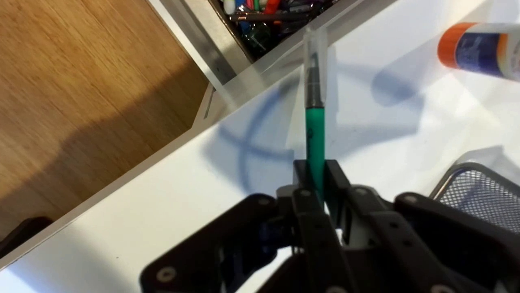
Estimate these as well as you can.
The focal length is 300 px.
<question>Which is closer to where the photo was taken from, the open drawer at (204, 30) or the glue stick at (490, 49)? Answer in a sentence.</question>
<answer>For the open drawer at (204, 30) versus the glue stick at (490, 49), closer to the camera is the glue stick.</answer>
